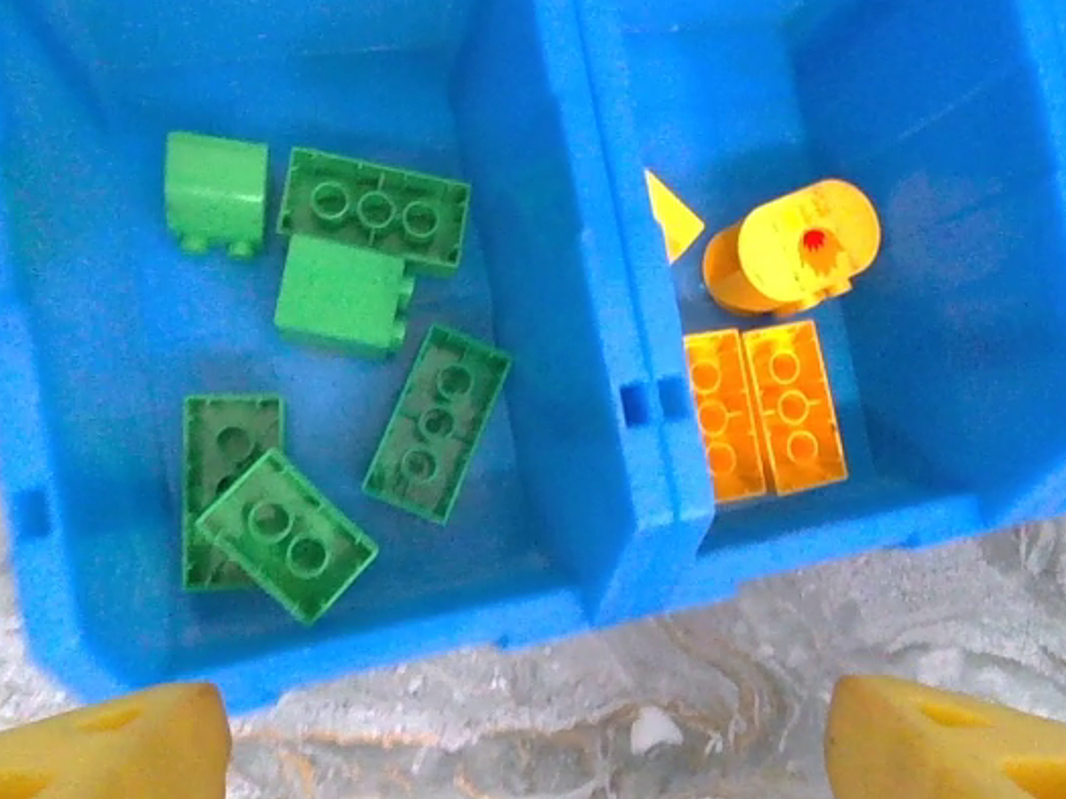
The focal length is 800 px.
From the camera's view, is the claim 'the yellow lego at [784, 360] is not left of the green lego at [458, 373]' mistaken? No.
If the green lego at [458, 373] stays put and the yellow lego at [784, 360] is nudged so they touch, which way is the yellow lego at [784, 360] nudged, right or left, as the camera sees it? Left.
